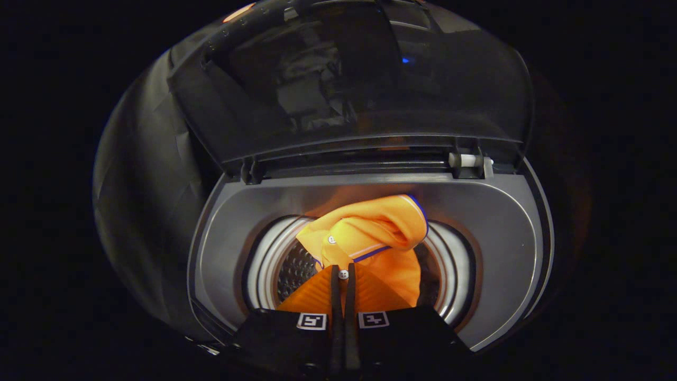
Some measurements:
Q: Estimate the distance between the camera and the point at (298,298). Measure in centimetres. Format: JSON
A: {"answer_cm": 8.5}
